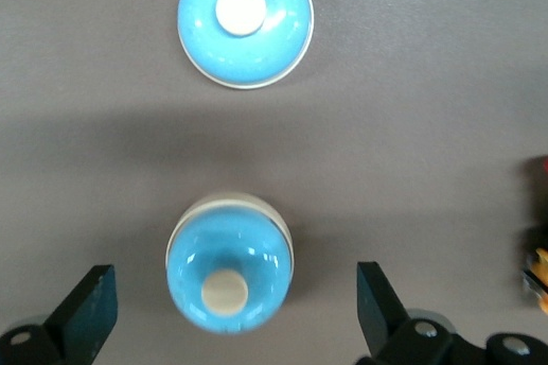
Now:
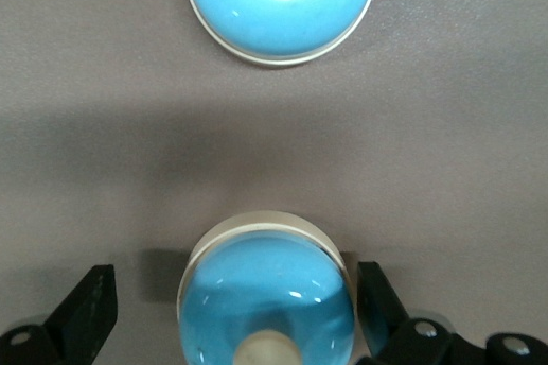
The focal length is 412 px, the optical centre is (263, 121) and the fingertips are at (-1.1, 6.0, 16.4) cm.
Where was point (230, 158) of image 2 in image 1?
[208, 153]
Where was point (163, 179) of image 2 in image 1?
[158, 168]
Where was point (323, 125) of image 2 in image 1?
[277, 131]
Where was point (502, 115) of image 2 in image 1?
[407, 128]
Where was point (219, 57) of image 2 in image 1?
[203, 80]
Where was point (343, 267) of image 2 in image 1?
[288, 236]
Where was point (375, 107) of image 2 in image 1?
[315, 119]
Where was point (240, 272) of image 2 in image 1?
[210, 232]
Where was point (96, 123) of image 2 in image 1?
[111, 125]
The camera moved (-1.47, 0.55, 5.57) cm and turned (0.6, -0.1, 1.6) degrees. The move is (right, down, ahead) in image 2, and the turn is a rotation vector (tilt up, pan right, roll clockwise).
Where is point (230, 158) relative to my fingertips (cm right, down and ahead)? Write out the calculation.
In image 1: (208, 153)
Lens distortion: small
Corrected for the turn = (208, 153) rotated by (-0.6, 0.1, -1.6) degrees = (210, 159)
Disparity in x = 210 − 230 = -20 px
Pixels from centre = 210 − 263 = -53 px
Depth = (focal length × move right − pixels from centre × move ahead) / disparity = (412 × (-1.47) − (-53) × 5.57) / (-20) = (-605.64 − (-295.21)) / (-20) = -310.43 / (-20) = 15.5 cm
Right of the camera = (x − centre x) × depth / focal length = (230 − 263) × 15.5 / 412 = -1.2 cm
Down from the camera = (y − centre y) × depth / focal length = (158 − 121) × 15.5 / 412 = 1.4 cm
From the fingertips = (right, down, depth) − fingertips = (-1.2, 1.4, 15.5) − (-1.1, 6.0, 16.4) = (-0.1, -4.6, -0.9) cm
If I closed now, would that point be between the fingertips? no
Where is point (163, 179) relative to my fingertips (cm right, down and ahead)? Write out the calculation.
In image 1: (158, 168)
Lens distortion: small
Corrected for the turn = (158, 168) rotated by (-0.6, 0.1, -1.6) degrees = (160, 175)
Disparity in y = 175 − 179 = -4 px, too small to triangulate
Depth ≈ 15.2 cm
Right of the camera = (x − centre x) × depth / focal length = (163 − 263) × 15.2 / 412 = -3.7 cm
Down from the camera = (y − centre y) × depth / focal length = (179 − 121) × 15.2 / 412 = 2.1 cm
From the fingertips = (right, down, depth) − fingertips = (-3.7, 2.1, 15.2) − (-1.1, 6.0, 16.4) = (-2.6, -3.9, -1.2) cm
If I closed now, would that point be between the fingertips? no
